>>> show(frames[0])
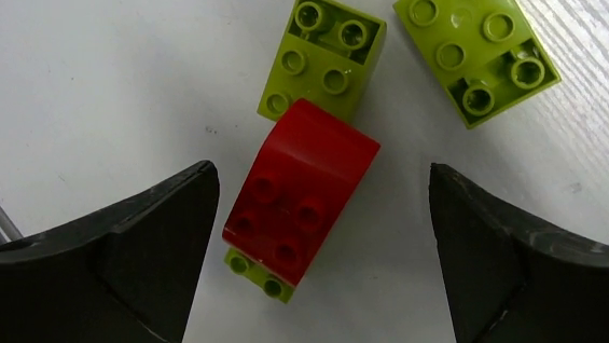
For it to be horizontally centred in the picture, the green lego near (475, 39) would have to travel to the left.
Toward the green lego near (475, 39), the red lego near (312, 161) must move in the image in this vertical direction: up.
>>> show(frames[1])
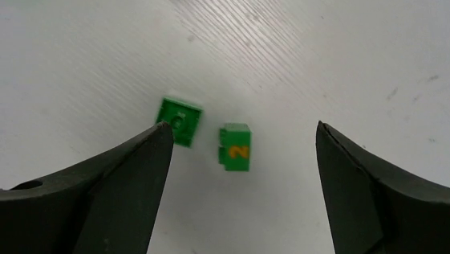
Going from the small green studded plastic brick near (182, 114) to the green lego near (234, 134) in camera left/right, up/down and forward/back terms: 4.0 centimetres right, 1.5 centimetres down and 0.1 centimetres back.
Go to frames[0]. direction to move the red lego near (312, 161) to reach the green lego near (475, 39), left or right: right
